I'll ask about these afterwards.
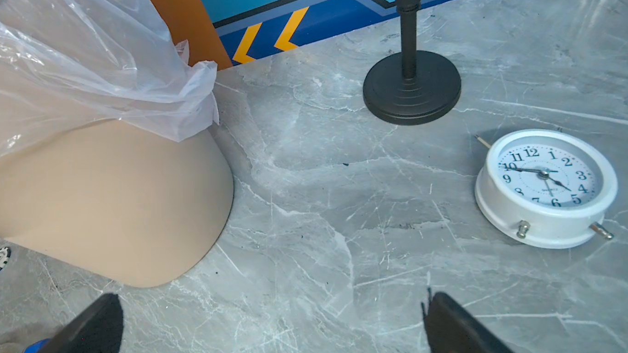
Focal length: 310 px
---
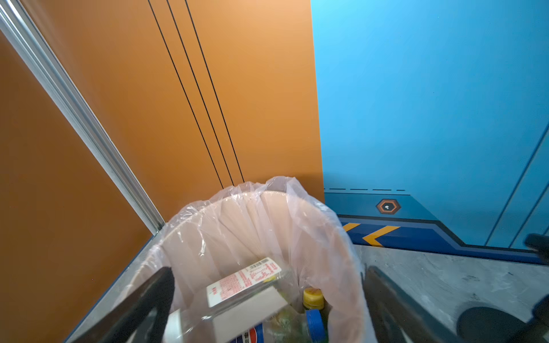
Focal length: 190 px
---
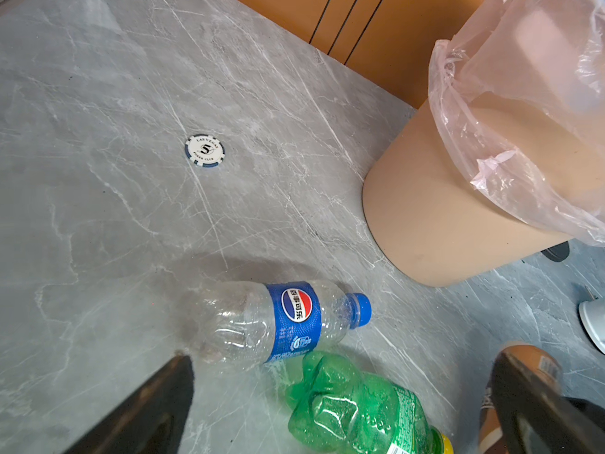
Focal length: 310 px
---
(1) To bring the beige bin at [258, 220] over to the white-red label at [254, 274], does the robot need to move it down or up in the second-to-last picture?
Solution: down
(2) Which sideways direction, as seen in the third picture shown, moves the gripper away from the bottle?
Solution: right
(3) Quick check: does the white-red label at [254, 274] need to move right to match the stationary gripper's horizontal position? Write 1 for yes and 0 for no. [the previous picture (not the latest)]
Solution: 1
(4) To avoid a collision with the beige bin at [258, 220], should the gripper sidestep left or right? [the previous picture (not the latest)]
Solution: right
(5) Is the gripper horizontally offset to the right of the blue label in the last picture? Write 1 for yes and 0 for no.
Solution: 1
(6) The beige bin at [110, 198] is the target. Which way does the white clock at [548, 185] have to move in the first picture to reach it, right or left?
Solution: left
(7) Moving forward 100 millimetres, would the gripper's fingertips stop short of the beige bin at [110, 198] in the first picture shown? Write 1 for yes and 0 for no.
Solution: 1
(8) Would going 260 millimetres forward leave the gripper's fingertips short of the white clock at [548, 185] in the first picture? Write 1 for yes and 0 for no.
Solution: 0
